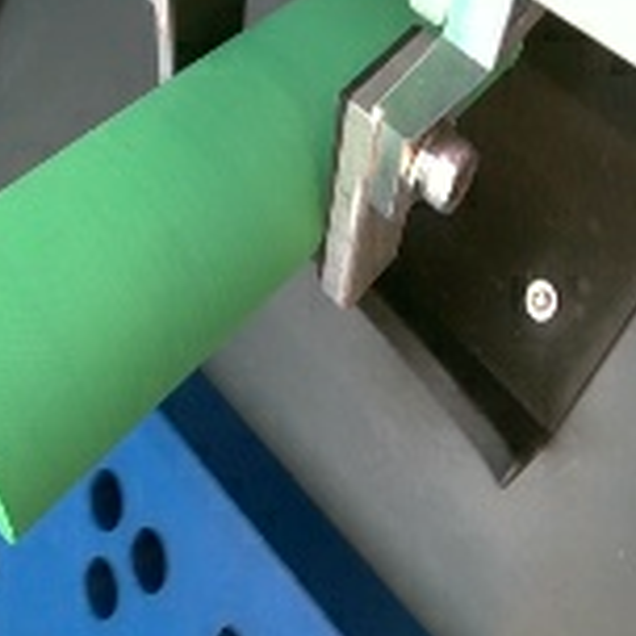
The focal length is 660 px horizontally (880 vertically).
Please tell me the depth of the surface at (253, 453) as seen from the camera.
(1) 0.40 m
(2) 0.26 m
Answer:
2
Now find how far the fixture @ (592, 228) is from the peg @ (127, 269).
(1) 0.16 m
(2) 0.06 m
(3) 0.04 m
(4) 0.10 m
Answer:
1
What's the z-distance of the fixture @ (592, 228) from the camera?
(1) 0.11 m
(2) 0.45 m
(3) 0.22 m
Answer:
3
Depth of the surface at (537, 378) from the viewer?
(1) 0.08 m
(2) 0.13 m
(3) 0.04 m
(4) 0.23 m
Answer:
4
